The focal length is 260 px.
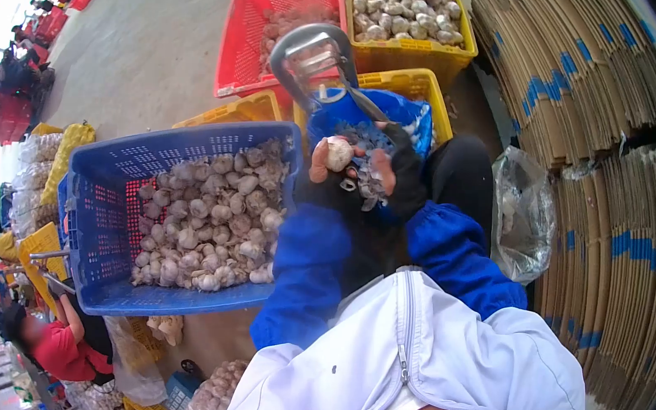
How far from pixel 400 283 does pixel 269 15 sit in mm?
1196

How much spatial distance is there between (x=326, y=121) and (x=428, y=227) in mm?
332

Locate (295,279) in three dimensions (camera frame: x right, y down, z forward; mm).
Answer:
(-49, 112, 373)

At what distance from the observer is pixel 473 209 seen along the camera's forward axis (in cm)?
40.6

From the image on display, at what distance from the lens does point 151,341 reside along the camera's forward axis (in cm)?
103.8

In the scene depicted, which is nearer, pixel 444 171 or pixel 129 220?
pixel 444 171

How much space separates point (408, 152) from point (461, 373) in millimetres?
289

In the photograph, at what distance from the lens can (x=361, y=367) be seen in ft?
0.684

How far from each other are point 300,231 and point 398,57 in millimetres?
682

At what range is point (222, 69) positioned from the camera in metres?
0.701

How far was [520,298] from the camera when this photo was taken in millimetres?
285

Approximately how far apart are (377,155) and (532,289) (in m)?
0.807

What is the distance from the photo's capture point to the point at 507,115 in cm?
69.0

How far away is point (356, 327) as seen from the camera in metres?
0.246

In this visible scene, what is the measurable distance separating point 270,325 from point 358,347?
0.159 m

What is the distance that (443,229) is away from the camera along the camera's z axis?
0.337 m

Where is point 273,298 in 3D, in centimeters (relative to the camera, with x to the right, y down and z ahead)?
(-8.5, 14.8, 37.9)

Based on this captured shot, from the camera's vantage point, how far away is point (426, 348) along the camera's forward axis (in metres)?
0.213

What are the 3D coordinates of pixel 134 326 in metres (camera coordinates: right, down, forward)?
(-1.044, 0.659, 0.979)

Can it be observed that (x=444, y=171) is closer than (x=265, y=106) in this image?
Yes
